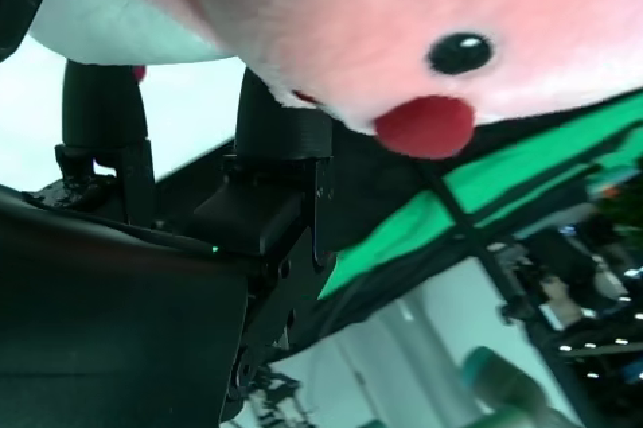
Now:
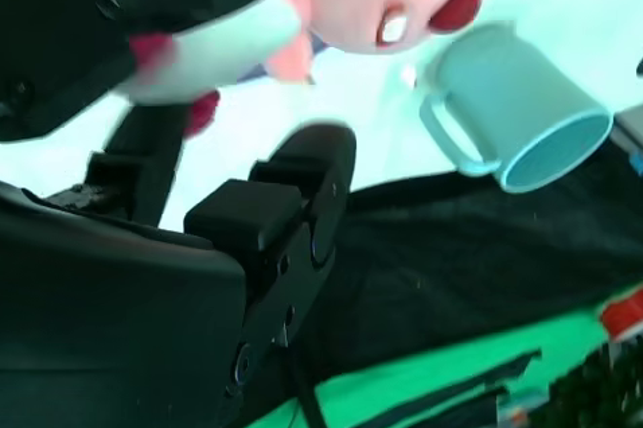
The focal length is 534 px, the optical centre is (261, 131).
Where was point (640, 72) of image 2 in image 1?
out of view
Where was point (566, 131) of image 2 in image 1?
out of view
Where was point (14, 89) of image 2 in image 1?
on the gripper
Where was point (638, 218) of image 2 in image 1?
out of view
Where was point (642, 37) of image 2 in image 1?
out of view
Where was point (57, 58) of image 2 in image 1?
on the gripper
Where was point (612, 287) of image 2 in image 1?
out of view
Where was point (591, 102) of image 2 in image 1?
out of view
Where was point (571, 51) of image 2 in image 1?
out of view
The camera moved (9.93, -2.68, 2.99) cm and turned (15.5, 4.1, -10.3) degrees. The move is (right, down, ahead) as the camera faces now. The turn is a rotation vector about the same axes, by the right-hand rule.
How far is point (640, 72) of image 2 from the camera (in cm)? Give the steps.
Same point in image 1: out of view, so can't triangulate
Depth ≈ 50.7 cm
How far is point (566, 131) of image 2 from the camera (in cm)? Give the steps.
Same point in image 1: out of view, so can't triangulate
Depth ≈ 35.4 cm
